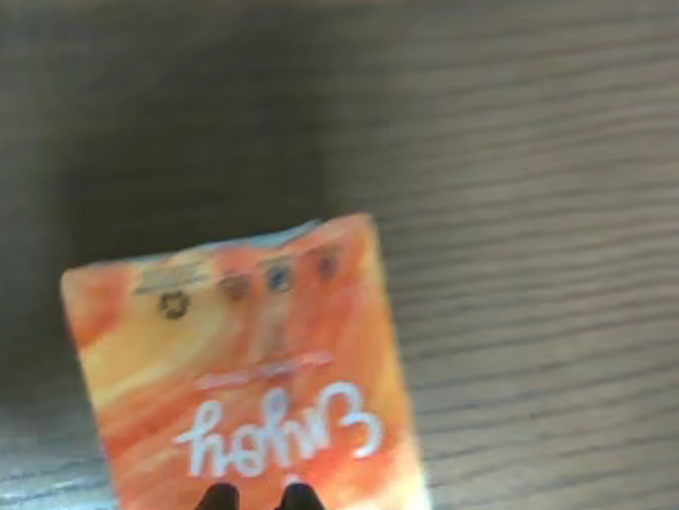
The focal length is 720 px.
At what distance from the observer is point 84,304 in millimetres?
104

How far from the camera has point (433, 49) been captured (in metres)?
0.146

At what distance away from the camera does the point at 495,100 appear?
149mm

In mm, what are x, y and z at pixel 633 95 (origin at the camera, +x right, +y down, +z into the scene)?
(61, -33, 158)

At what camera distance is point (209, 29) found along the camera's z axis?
0.134 metres

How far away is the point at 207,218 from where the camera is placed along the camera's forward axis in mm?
133

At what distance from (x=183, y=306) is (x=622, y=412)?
99mm

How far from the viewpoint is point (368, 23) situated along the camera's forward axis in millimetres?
142

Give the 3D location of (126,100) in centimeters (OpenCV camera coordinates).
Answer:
(-4.0, -2.9, 12.9)

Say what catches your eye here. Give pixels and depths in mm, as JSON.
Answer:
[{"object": "orange packet", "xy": [253, 423], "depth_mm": 108}]

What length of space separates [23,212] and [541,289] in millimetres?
103

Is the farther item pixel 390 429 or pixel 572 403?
pixel 572 403

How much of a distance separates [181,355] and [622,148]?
104mm

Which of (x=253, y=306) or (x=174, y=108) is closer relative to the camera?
(x=253, y=306)

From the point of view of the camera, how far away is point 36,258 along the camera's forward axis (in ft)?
0.410

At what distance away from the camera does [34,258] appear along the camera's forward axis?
12.5 cm

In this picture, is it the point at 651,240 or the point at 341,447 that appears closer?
the point at 341,447

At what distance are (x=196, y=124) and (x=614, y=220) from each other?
0.290ft
